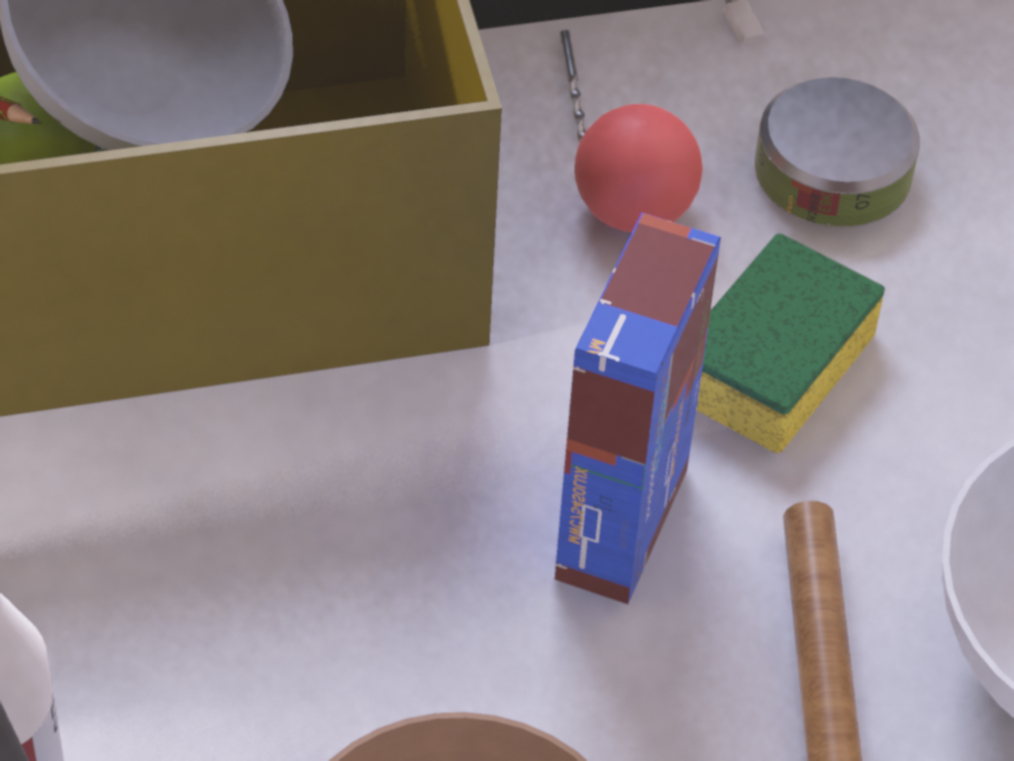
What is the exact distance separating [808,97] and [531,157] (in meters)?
0.151

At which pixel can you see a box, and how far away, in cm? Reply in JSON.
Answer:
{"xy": [634, 405], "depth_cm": 120.3}

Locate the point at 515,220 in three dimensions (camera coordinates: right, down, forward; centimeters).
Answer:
(0.4, -8.4, 146.8)

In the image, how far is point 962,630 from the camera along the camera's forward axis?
1229 millimetres

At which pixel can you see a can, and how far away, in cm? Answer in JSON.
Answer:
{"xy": [836, 152], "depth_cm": 146.0}

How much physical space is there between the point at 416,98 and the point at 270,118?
8.0 centimetres

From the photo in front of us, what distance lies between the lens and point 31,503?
133.9 centimetres

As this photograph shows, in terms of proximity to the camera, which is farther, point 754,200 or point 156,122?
point 754,200

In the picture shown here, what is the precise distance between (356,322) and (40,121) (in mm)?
192

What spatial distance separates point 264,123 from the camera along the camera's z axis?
1.502 metres

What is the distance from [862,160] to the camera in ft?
4.779

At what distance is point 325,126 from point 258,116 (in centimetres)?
5.7

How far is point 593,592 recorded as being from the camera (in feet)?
4.319

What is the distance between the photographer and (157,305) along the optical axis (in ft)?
4.376

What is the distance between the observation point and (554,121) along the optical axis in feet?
4.971

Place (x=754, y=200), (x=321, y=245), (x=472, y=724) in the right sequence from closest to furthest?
(x=472, y=724) → (x=321, y=245) → (x=754, y=200)

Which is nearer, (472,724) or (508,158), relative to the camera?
(472,724)

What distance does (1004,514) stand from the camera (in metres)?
1.311

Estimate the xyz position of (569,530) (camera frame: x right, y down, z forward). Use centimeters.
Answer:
(2.9, 6.9, 128.7)
